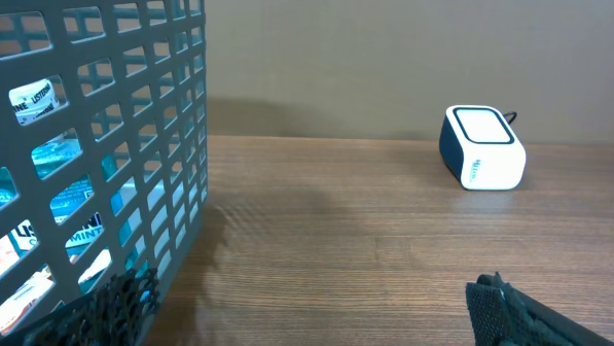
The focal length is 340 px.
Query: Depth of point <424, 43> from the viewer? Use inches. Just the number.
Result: 21.4
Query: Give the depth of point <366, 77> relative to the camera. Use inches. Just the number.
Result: 22.6
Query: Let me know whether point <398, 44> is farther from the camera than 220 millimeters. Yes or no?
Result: Yes.
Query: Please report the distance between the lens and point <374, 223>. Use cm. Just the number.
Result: 40.3
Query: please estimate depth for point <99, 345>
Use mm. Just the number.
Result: 81
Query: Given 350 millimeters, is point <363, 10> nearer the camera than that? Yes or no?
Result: No.
